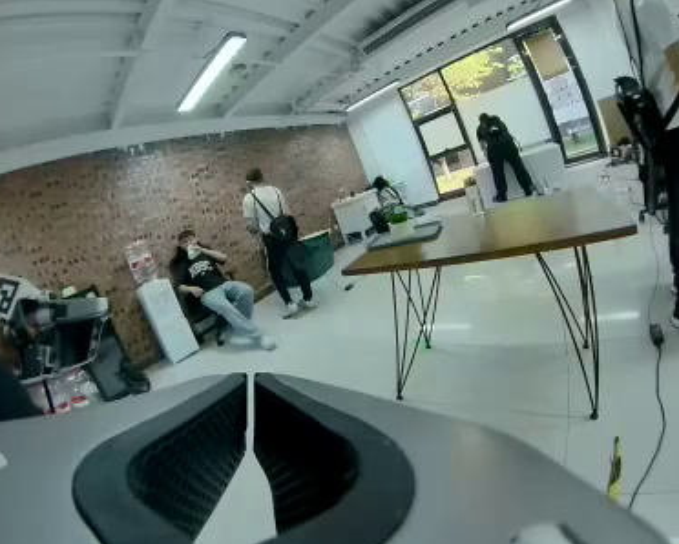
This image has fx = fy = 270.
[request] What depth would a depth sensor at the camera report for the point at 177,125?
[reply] 2.91 metres.
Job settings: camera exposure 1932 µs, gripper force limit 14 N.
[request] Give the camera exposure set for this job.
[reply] 1932 µs
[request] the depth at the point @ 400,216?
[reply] 1.32 metres.
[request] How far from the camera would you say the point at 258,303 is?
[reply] 3.54 metres.
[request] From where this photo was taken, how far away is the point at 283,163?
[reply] 4.45 metres.
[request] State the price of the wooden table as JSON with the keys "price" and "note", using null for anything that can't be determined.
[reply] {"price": null, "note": "The table's price can't be told from the photo."}
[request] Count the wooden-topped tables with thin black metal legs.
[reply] One
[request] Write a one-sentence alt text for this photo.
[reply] A tilted wide-angle view of a bright room with a brick wall, a wooden table on thin metal legs, and several people in the background.
